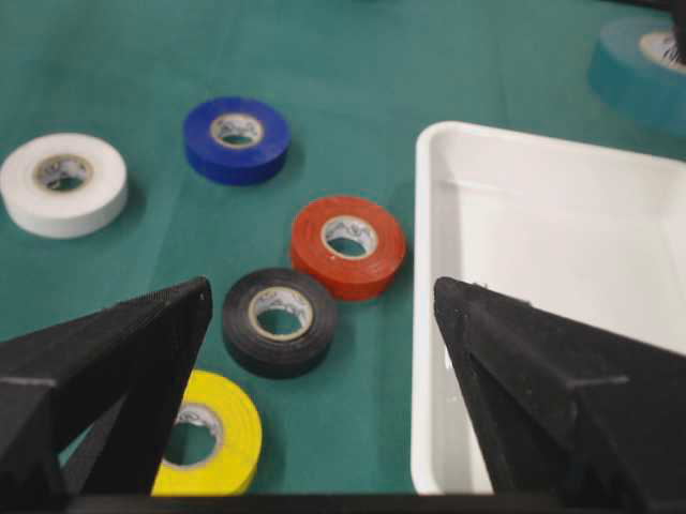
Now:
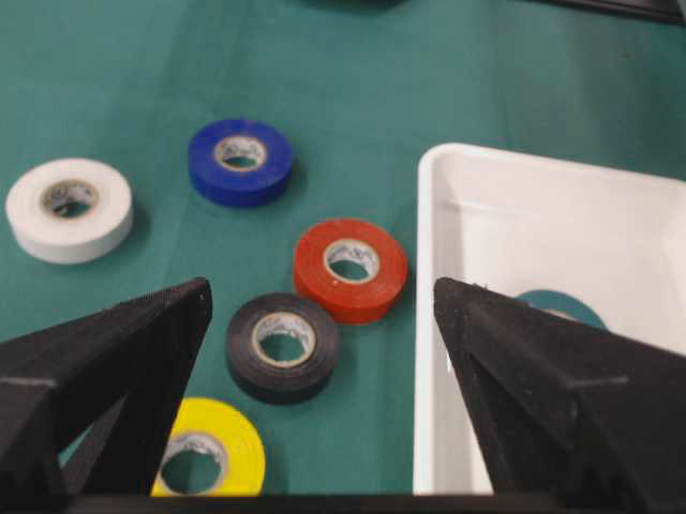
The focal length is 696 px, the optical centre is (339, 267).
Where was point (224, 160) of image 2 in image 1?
[220, 137]
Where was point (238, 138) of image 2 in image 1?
[234, 116]
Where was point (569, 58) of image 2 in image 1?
[567, 42]
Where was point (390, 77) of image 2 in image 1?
[388, 58]
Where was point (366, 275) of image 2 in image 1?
[363, 252]
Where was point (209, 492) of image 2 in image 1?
[204, 463]
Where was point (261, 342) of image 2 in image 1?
[257, 316]
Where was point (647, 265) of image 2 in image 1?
[646, 245]
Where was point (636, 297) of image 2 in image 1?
[634, 276]
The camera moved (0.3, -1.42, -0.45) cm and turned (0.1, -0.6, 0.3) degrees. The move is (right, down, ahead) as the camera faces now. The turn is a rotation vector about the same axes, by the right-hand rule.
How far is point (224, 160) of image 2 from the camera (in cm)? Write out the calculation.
Same point in image 1: (220, 137)
Lens distortion: small
With the camera's turn undone = (220, 137) rotated by (-0.1, 0.6, -0.3) degrees = (227, 139)
Shift in y = 139 − 160 = -21 px
Pixels from centre = 139 − 267 = -128 px
Depth = (focal length × move down − pixels from centre × move ahead) / shift = (696 × (-1.42) − (-128) × (-0.45)) / (-21) = (-988.32 − 57.6) / (-21) = -1045.92 / (-21) = 49.8 cm
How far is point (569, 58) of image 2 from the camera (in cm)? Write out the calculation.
Same point in image 1: (567, 42)
Lens distortion: small
With the camera's turn undone = (567, 42) rotated by (-0.1, 0.6, -0.3) degrees = (574, 41)
Shift in y = 41 − 58 = -17 px
Pixels from centre = 41 − 267 = -226 px
Depth = (focal length × move down − pixels from centre × move ahead) / shift = (696 × (-1.42) − (-226) × (-0.45)) / (-17) = (-988.32 − 101.7) / (-17) = -1090.02 / (-17) = 64.1 cm
